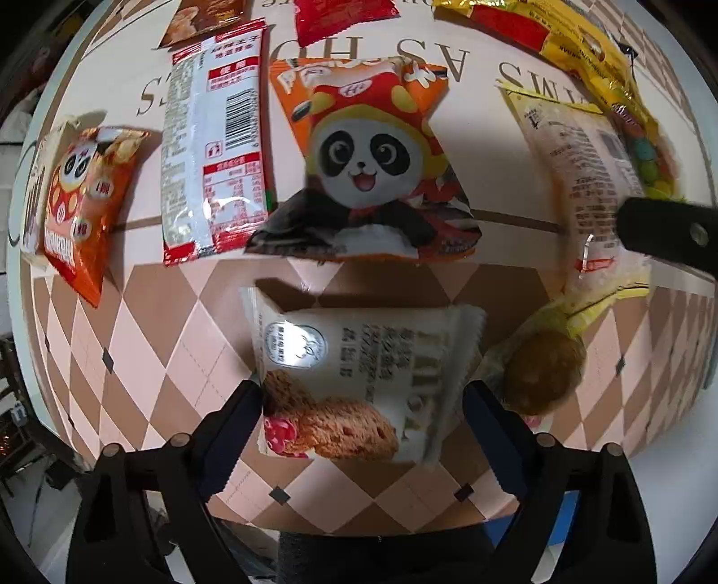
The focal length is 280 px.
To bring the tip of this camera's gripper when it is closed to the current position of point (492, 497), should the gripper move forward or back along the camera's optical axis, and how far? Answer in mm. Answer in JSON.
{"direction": "forward", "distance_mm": 25}

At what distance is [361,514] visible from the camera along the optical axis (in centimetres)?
15.4

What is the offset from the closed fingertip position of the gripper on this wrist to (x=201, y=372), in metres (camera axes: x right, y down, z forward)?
(-0.089, 0.003, 0.002)

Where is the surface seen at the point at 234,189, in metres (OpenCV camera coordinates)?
(-0.062, -0.056, 0.116)

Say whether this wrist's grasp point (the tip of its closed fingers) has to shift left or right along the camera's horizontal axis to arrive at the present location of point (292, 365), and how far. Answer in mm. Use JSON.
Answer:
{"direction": "left", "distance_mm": 29}

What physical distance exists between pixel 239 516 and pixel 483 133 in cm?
30.9

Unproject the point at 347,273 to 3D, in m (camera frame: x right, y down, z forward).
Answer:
(-0.006, -0.014, 0.124)

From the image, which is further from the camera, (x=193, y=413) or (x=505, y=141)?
(x=193, y=413)

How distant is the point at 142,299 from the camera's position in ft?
0.41

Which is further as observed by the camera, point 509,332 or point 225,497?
point 225,497

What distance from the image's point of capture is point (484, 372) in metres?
0.13

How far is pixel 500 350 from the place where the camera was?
12.7cm

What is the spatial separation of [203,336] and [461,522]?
0.755 feet

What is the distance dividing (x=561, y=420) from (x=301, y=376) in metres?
0.17

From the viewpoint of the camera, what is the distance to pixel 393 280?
0.12 m

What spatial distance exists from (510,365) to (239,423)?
0.407 ft

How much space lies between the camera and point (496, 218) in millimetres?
121

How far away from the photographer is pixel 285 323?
0.371 ft

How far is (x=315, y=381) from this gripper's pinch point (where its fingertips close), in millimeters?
24

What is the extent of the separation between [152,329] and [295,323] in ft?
0.32

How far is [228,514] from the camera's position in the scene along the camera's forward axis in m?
0.16

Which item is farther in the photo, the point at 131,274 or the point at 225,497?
the point at 225,497

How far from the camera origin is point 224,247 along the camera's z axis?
0.12 metres

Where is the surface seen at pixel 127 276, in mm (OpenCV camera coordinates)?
(-141, -17, 122)

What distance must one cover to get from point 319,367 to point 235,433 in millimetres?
45
